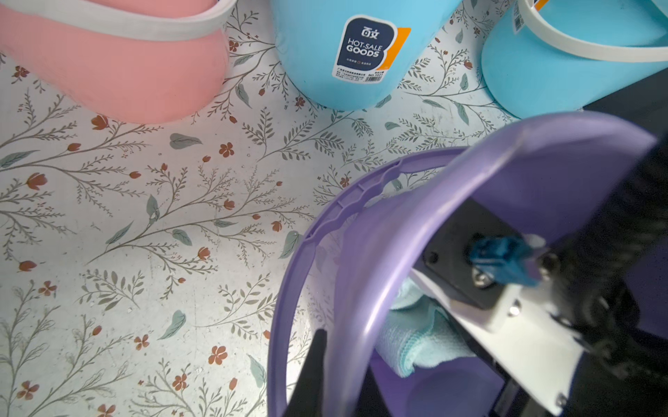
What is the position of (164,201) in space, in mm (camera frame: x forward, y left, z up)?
(242, 176, 7)

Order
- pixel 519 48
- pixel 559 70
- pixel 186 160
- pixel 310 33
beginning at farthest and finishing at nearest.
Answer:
pixel 519 48 → pixel 559 70 → pixel 186 160 → pixel 310 33

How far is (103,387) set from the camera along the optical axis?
0.20 metres

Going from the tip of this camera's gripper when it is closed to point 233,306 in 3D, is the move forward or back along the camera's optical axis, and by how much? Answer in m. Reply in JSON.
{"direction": "forward", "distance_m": 0.141}

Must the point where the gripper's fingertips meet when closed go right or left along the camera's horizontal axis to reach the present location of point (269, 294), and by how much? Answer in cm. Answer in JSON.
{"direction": "left", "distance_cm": 6.8}

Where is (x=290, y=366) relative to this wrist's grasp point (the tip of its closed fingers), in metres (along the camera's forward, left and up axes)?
(0.141, 0.044, -0.099)

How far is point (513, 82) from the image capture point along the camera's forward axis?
1.086 ft

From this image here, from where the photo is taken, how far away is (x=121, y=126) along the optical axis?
9.77 inches

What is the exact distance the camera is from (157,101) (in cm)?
21.5

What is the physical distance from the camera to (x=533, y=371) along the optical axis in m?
0.10

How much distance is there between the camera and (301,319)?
0.809 feet

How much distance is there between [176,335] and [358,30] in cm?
29.8

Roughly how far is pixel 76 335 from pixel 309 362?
0.26 metres

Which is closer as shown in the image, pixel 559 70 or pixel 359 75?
pixel 359 75

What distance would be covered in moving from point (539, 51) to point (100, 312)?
1.768ft

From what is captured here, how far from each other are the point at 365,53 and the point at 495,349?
215mm

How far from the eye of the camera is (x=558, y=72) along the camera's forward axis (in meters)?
0.28

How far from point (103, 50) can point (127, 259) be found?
0.17 m

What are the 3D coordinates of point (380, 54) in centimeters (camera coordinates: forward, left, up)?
(20.4, -4.1, 12.6)

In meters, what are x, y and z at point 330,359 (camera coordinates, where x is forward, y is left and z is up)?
(0.062, 0.001, -0.038)

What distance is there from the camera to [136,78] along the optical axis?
0.593 ft

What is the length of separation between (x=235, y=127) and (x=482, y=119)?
35.8 centimetres

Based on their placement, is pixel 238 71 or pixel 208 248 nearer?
pixel 208 248

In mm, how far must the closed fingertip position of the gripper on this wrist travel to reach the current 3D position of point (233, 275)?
180

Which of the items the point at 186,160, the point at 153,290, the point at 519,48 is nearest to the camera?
the point at 153,290

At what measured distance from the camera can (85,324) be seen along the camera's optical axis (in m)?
0.21

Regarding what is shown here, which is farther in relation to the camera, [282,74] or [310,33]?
[282,74]
